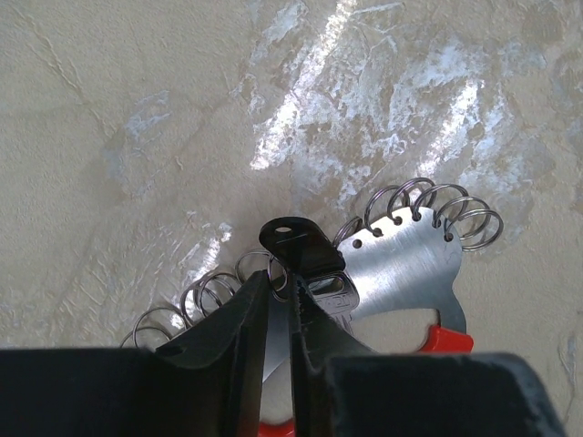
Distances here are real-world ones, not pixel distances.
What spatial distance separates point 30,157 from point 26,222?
0.095 ft

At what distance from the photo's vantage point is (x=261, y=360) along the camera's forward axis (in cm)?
12.5

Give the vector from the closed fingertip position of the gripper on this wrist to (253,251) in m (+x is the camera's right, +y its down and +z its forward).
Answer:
(-0.011, -0.011, 0.009)

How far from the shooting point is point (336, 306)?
155 millimetres

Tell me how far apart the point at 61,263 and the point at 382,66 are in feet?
0.547

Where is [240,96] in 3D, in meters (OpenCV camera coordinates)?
(-0.024, -0.054, 0.152)

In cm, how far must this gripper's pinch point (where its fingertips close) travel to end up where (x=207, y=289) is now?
3.5

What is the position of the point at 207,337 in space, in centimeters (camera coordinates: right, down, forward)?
(-2.1, 2.7, 8.1)

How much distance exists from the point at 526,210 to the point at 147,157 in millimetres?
171

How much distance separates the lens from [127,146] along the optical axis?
15.4cm

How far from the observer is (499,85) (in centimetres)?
15.4

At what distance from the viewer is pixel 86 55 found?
0.149 meters

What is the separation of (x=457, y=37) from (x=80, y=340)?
21.6 centimetres

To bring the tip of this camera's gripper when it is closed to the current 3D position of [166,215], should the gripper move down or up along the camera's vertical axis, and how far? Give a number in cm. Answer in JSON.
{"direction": "up", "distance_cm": 2.7}

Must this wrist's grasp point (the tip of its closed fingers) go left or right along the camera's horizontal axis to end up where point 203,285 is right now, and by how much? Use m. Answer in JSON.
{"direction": "left", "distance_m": 0.034}

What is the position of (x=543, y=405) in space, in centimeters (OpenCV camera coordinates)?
(2.2, 1.6, 3.1)

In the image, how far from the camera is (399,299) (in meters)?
0.163

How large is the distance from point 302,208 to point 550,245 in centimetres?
11.6

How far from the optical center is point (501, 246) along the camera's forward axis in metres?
0.162

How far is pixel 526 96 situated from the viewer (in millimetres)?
155

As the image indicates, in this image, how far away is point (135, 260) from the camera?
0.159 meters

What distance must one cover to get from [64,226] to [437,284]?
0.170 meters
